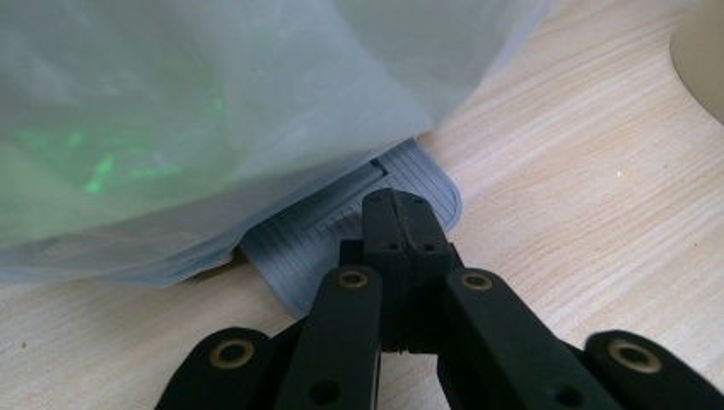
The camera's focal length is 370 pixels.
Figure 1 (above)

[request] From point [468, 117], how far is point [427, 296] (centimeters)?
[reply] As the crow flies, point [468, 117] to point [427, 296] is 10.2 cm.
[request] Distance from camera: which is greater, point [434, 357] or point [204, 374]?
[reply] Of point [434, 357] and point [204, 374], the one with the larger depth is point [434, 357].
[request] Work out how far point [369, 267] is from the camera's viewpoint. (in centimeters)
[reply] From where the picture was taken, point [369, 267] is about 7.8 cm away.
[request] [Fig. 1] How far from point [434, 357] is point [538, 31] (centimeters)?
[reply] The distance separating point [538, 31] and point [434, 357] is roughly 17.5 cm.
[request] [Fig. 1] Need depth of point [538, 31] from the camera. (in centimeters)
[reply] Point [538, 31] has a depth from the camera of 19.2 cm.
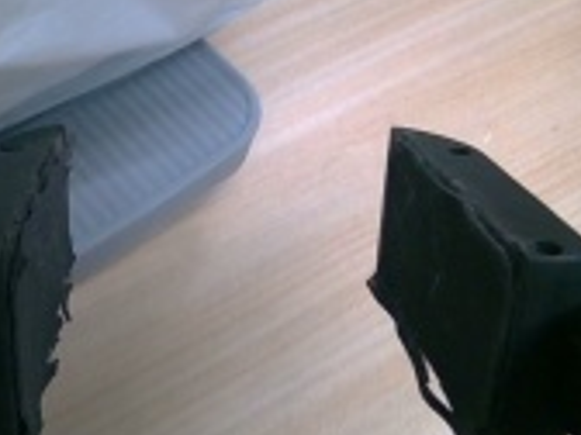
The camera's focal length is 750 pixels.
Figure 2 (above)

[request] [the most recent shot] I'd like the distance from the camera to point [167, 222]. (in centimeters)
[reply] In camera coordinates, point [167, 222] has a depth of 16.0 cm.
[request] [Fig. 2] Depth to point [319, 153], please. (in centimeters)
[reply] Point [319, 153] lies at roughly 18.3 cm from the camera.
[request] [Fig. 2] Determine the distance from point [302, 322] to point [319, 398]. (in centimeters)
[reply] A straight line from point [302, 322] to point [319, 398] would be 1.6 cm long.
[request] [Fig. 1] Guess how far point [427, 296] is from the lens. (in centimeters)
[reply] Point [427, 296] sits 7.7 cm from the camera.
